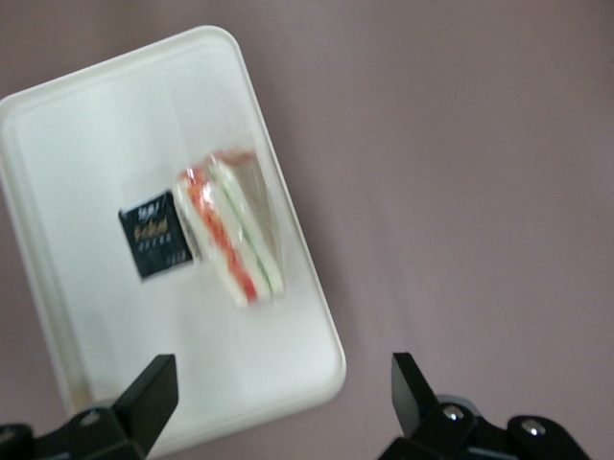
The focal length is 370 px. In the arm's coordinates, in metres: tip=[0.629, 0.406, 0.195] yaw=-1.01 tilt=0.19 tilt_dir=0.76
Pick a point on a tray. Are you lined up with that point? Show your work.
Tray: at (86, 126)
Where the gripper would land: (311, 297)
Error right in the image ≈ -0.226 m
Error up in the image ≈ 0.178 m
Image right, in the arm's axes = (cos(yaw), sin(yaw)) = (cos(-1.01), sin(-1.01)) = (0.532, -0.847)
Image up, in the arm's axes = (-sin(yaw), cos(yaw)) = (0.847, 0.532)
Move = error right × image right + error up × image up = -0.226 × (0.532, -0.847) + 0.178 × (0.847, 0.532) = (0.031, 0.286) m
Goal = tip + move = (0.629, 0.406) + (0.031, 0.286) = (0.660, 0.692) m
Distance to move = √(0.031² + 0.286²) = 0.288 m
Lined up (within 0.02 m)? 0.288 ≥ 0.02, so no
